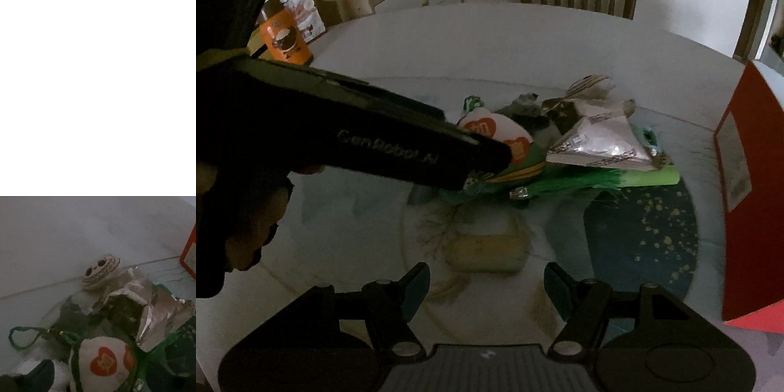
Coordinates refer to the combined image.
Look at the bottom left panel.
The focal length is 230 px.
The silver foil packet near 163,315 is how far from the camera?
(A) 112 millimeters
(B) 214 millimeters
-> (B)
